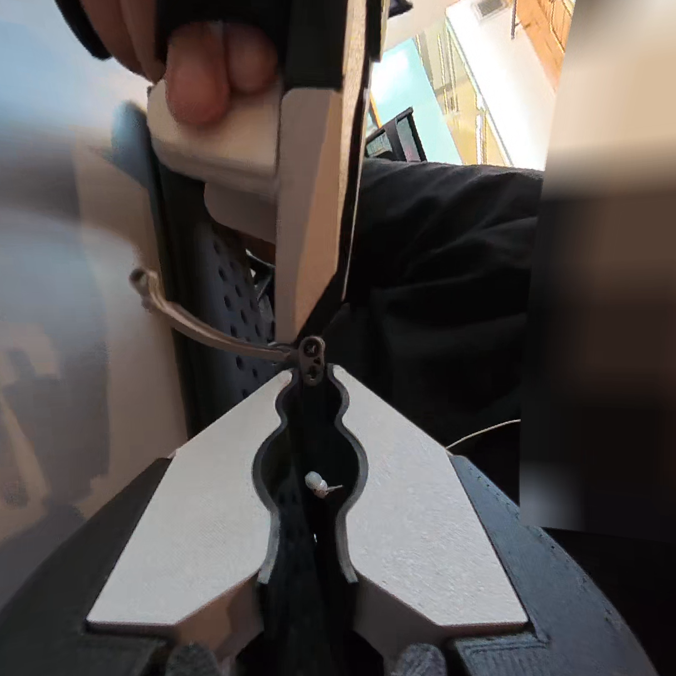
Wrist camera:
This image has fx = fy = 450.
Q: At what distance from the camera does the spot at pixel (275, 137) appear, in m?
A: 0.131m
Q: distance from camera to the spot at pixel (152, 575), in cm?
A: 6.4cm
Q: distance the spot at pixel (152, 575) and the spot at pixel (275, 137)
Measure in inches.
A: 4.4in
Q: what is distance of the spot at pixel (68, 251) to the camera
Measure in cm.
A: 21.0cm
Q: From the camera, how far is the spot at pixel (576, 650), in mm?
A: 56mm
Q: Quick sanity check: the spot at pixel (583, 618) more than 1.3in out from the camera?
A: yes
